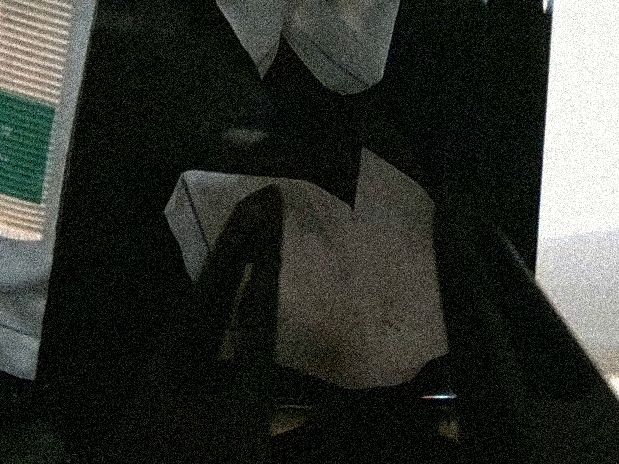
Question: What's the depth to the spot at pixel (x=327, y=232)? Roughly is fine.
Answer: Roughly 158 mm

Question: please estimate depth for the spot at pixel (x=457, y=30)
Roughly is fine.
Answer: Roughly 149 mm

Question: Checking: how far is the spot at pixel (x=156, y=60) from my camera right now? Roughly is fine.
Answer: Roughly 157 mm

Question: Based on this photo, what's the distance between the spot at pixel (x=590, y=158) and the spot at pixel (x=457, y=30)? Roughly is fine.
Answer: Roughly 161 mm

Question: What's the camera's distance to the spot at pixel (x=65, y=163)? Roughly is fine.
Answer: Roughly 166 mm

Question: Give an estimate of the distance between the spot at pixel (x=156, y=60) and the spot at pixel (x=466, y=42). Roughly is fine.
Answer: Roughly 78 mm

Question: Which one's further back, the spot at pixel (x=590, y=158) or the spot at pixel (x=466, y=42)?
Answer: The spot at pixel (x=590, y=158)

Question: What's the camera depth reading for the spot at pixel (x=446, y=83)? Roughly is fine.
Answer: Roughly 152 mm

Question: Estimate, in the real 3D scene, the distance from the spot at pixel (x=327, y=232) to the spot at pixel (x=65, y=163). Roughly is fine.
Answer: Roughly 74 mm

